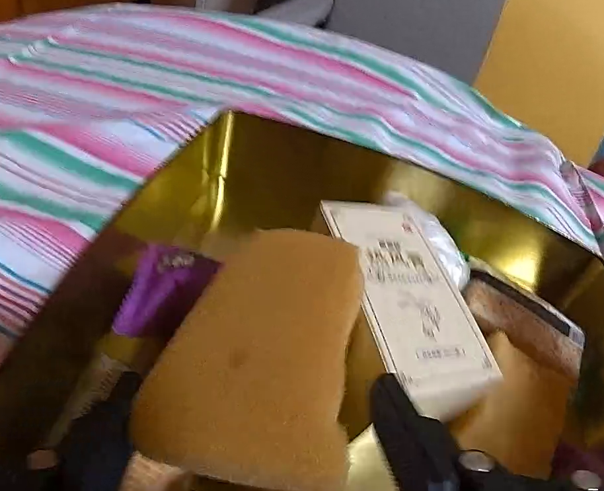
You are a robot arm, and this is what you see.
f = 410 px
Estimate the distance from the camera to the gold box at pixel (x=511, y=232).
(1) 37.8cm (2) 23.7cm (3) 60.3cm (4) 14.9cm
2
Identify whichever of the white carton at pixel (x=419, y=318) and the striped cloth at pixel (x=9, y=119) lies farther from the camera.
(1) the white carton (2) the striped cloth
2
how far away is pixel (x=515, y=56) from the striped cloth at pixel (x=9, y=119)
(1) 143.2cm (2) 310.2cm (3) 97.3cm (4) 210.8cm
3
Depth to the purple packet at pixel (x=161, y=291), please.
(1) 15.3cm (2) 61.3cm (3) 30.6cm (4) 122.8cm
1
What is the distance between the purple packet at pixel (x=161, y=291) and the white carton at pixel (x=419, y=318), measured point to point?
(1) 19.8cm (2) 10.0cm
2
Give me the range from the camera to the tan sponge at pixel (x=254, y=364).
(1) 10.0cm (2) 5.3cm (3) 18.9cm (4) 35.9cm
1
